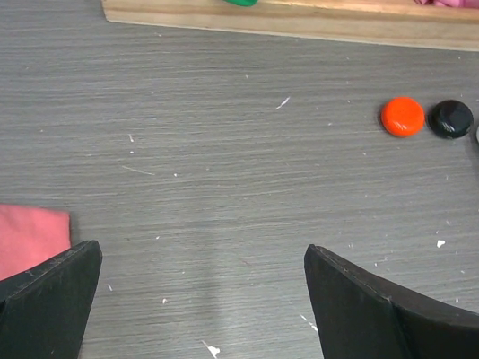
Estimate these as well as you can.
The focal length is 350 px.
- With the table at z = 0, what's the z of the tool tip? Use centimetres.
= 22.1
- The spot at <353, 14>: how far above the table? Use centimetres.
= 4.4
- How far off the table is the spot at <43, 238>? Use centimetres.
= 2.3
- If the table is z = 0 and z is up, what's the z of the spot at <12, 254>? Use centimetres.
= 2.7
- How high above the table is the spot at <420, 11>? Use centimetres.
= 5.1
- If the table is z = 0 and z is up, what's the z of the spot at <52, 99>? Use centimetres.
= 0.0
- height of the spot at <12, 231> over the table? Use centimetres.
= 2.7
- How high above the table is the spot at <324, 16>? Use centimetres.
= 3.6
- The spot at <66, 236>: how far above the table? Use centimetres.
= 1.9
